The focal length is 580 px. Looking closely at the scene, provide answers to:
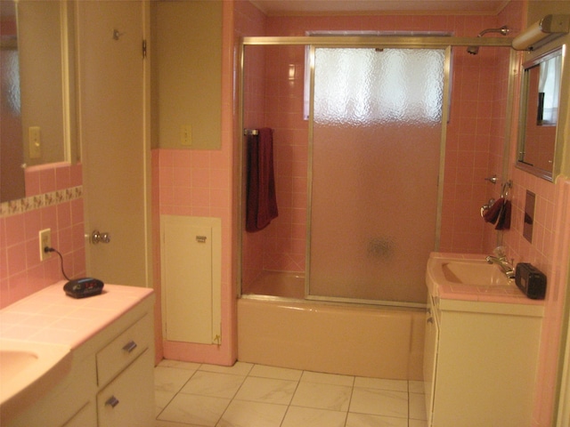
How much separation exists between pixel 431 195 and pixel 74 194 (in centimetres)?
186

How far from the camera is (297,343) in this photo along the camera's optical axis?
337 cm

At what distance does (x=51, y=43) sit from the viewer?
2.25 metres

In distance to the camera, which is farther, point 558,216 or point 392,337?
point 392,337

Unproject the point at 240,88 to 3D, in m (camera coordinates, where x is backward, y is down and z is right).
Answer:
(-3.30, -0.71, -0.25)

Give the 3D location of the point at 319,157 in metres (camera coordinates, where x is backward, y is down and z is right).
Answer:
(-3.30, -0.32, 0.19)

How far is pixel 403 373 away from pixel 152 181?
1757mm

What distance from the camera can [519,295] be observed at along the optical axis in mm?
2402

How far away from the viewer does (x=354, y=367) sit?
10.9ft

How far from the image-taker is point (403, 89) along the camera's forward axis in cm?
316

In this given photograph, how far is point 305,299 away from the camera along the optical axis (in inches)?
134

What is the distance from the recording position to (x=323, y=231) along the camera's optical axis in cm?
337

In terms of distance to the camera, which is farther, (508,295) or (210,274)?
(210,274)

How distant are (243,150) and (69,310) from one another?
5.64ft

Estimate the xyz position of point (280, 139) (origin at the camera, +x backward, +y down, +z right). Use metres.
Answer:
(-4.16, -0.53, -0.03)

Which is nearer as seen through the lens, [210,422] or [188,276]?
[210,422]

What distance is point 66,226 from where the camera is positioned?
91.8 inches

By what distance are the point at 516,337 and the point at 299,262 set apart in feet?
6.77

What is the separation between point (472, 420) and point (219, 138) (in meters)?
1.89

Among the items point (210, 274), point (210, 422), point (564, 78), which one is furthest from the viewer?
point (210, 274)

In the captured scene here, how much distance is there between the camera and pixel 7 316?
191cm

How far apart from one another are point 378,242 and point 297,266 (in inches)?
42.4

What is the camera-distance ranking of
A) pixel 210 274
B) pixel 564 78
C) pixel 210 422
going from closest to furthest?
pixel 564 78 → pixel 210 422 → pixel 210 274
